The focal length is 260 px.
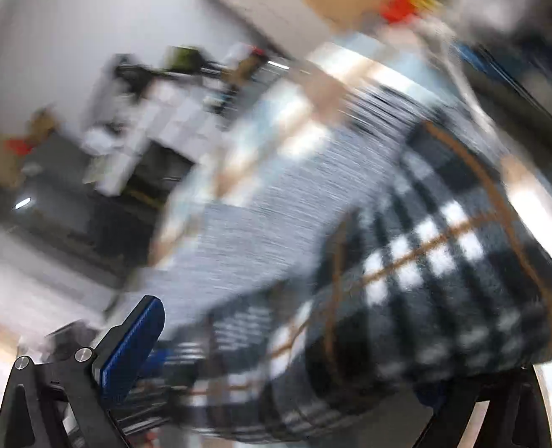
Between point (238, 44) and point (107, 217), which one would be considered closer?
point (238, 44)

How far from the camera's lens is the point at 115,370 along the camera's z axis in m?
0.061

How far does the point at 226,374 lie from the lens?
18.4cm

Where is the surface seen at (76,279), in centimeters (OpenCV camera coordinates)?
(-220.7, 62.8, 219.6)

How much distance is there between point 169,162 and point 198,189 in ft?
4.094

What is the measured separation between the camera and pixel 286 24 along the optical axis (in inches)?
38.54

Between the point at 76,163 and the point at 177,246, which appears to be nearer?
the point at 177,246

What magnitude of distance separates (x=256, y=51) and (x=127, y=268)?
224.8 cm

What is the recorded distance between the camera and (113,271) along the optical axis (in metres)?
2.262

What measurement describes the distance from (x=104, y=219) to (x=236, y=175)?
175.5cm

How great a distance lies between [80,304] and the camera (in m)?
2.387

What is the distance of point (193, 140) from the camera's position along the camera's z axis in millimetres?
1399

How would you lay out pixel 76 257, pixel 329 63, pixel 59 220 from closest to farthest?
pixel 329 63, pixel 59 220, pixel 76 257

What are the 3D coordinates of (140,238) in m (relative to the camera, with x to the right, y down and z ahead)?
(-1.100, 0.119, 1.898)

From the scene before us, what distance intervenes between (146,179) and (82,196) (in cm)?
55.5

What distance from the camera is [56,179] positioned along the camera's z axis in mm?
1341

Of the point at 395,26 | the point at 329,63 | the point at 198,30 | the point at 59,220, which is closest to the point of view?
the point at 329,63

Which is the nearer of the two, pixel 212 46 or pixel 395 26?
pixel 395 26

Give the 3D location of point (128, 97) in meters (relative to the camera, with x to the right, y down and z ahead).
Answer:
(-0.883, -0.757, 1.239)

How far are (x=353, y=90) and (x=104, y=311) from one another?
3549mm

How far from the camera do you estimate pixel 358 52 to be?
0.373m

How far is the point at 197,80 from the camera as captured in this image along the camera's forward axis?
4.535 ft

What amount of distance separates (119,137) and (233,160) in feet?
4.077
